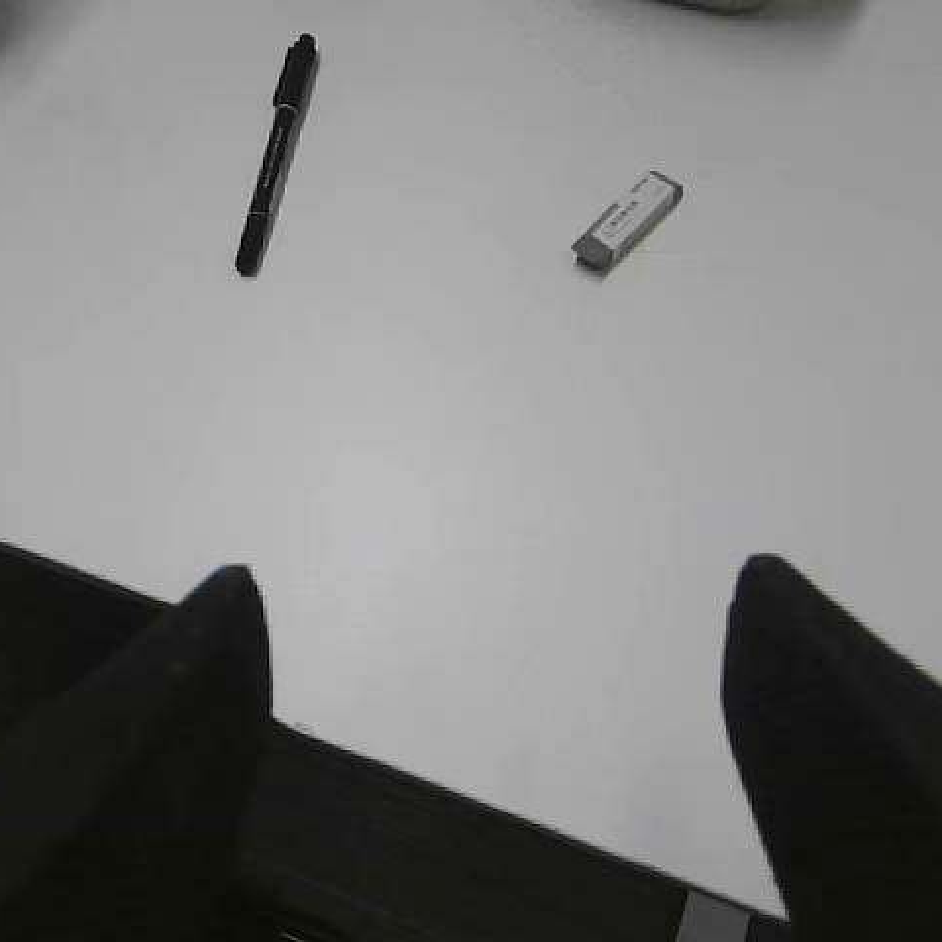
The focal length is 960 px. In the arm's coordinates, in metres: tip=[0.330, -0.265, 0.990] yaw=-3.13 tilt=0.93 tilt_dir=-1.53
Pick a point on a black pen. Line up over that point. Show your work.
Black pen: at (293, 93)
Spot straight below the gripper: (521, 832)
Error right in the picture ≈ -0.095 m
Error up in the picture ≈ 0.316 m
Picture right, in the arm's axes = (cos(yaw), sin(yaw)) = (cos(-3.13), sin(-3.13)) = (-1.000, -0.012)
Picture up, in the arm's axes = (-sin(yaw), cos(yaw)) = (0.012, -1.000)
Move = error right * picture right + error up * picture up = -0.095 * (-1.000, -0.012) + 0.316 * (0.012, -1.000) = (0.099, -0.315) m
New position = tip + move = (0.330, -0.265) + (0.099, -0.315) = (0.429, -0.580) m
Distance to move = sqrt(0.099^2 + (-0.315)^2) = 0.330 m
Lined up already (within 0.02 m)? 0.330 >= 0.02, so no
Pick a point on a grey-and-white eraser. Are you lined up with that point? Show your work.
Grey-and-white eraser: at (601, 246)
Spot straight below the gripper: (521, 832)
Error right in the picture ≈ 0.040 m
Error up in the picture ≈ 0.225 m
Picture right, in the arm's axes = (cos(yaw), sin(yaw)) = (cos(-3.13), sin(-3.13)) = (-1.000, -0.012)
Picture up, in the arm's axes = (-sin(yaw), cos(yaw)) = (0.012, -1.000)
Move = error right * picture right + error up * picture up = 0.040 * (-1.000, -0.012) + 0.225 * (0.012, -1.000) = (-0.037, -0.225) m
New position = tip + move = (0.330, -0.265) + (-0.037, -0.225) = (0.293, -0.490) m
Distance to move = sqrt((-0.037)^2 + (-0.225)^2) = 0.228 m
Lined up (within 0.02 m)? 0.228 >= 0.02, so no
